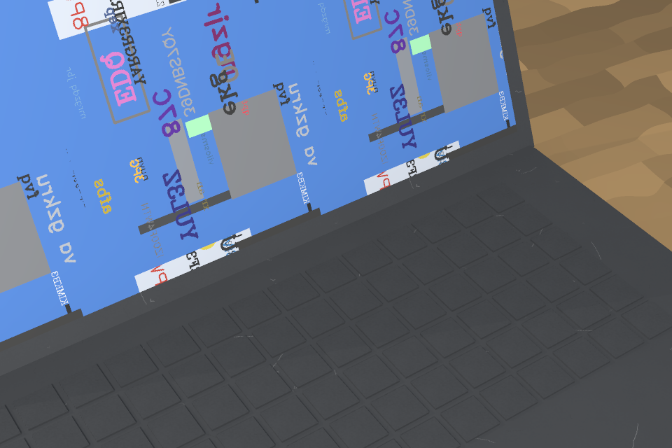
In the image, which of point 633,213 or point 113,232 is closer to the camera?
point 113,232

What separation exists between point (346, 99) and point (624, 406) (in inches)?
6.96

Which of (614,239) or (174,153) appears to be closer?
(174,153)

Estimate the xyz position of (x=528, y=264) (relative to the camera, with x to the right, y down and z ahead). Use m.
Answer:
(0.084, 0.018, 0.498)

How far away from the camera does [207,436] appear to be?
16.81 inches

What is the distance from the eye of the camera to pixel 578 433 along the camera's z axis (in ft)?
1.408

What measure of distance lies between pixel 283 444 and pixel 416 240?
0.126 meters

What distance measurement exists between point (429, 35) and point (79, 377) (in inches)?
8.58

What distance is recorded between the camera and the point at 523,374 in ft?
1.477

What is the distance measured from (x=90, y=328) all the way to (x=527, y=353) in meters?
0.176

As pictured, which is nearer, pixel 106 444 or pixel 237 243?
pixel 106 444

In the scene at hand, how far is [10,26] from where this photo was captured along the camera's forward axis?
42.7cm

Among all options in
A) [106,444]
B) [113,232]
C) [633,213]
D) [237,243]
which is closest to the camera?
[106,444]

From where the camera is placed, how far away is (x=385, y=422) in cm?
43.3

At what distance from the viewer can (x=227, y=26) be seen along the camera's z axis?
1.546ft

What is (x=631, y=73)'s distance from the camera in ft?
2.088

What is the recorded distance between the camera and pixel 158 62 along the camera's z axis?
0.459m

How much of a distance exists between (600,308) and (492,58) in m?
0.136

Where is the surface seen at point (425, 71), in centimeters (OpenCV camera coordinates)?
(4.1, -7.0, 52.5)

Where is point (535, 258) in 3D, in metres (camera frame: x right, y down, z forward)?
(0.087, 0.015, 0.501)

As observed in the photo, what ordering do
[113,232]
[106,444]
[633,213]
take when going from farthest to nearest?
[633,213] > [113,232] > [106,444]

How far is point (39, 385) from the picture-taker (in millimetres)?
445

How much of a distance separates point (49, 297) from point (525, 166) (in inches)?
9.22
